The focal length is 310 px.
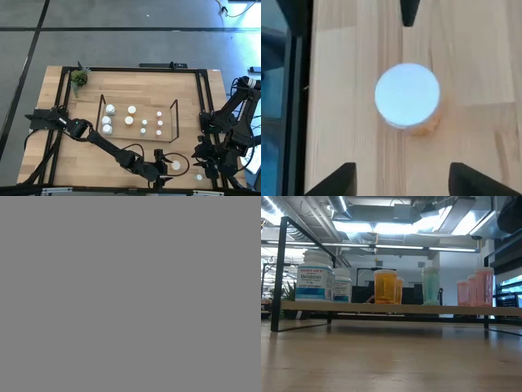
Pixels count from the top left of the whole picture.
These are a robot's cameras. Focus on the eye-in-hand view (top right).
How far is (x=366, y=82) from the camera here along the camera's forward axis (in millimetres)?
295

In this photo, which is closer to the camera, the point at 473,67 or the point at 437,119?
the point at 437,119

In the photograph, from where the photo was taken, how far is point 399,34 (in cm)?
30.0

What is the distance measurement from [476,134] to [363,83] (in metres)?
0.114

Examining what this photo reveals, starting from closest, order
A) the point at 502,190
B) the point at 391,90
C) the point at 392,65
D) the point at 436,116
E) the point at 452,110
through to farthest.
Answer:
1. the point at 502,190
2. the point at 391,90
3. the point at 436,116
4. the point at 452,110
5. the point at 392,65

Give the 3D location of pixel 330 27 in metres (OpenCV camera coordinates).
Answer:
(-0.063, -0.072, 0.320)

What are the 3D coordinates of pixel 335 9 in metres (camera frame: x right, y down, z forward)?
(-0.058, -0.091, 0.325)

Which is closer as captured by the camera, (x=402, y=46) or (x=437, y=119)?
(x=437, y=119)

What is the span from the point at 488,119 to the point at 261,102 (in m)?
1.212

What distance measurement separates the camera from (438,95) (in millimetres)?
210

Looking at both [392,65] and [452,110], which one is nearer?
[452,110]

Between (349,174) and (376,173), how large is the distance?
18.7 centimetres

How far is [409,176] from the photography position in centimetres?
26.2

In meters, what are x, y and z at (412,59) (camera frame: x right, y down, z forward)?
(0.019, -0.035, 0.290)

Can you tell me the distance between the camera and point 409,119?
0.209 metres

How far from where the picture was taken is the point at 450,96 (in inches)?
10.75

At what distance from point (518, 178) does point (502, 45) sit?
11.4cm

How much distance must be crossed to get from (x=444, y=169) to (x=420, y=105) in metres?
0.077

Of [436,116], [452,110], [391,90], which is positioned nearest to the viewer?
[391,90]

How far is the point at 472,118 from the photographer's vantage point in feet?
0.867

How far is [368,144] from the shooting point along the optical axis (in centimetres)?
27.8

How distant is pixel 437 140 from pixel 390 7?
138 millimetres

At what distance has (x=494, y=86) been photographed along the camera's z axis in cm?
26.8
